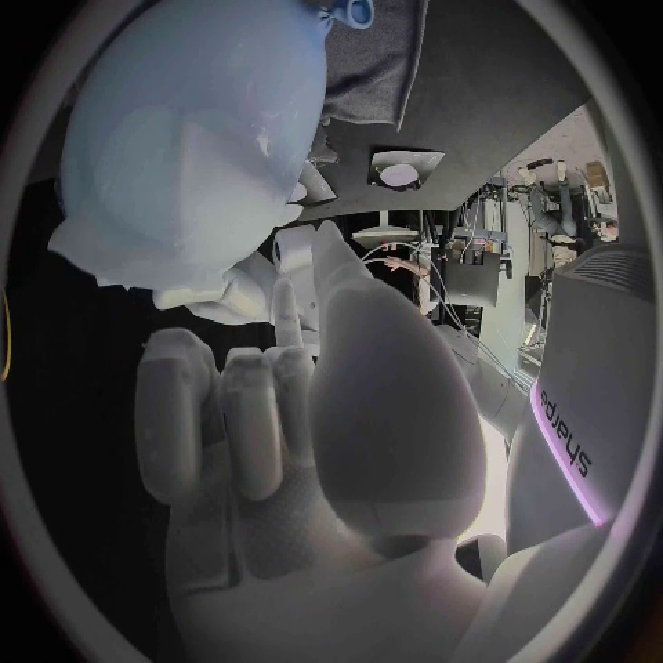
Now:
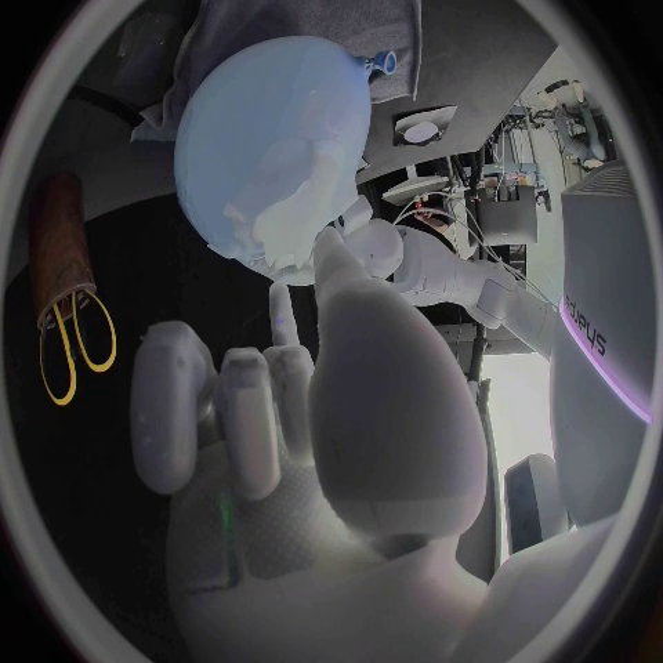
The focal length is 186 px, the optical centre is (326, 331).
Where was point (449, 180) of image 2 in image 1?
[419, 234]
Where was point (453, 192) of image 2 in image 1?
[421, 247]
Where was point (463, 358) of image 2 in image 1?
hidden
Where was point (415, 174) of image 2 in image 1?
[386, 221]
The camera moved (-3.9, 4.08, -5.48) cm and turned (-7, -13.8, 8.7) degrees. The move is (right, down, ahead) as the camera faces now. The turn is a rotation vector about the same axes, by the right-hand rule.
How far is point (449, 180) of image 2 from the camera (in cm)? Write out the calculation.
Match in image 1: (419, 234)
Lens distortion: too large to triangulate
Estimated depth ≈ 107.4 cm
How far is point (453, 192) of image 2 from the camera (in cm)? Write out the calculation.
Match in image 1: (421, 247)
Lens distortion: too large to triangulate
Estimated depth ≈ 108.5 cm
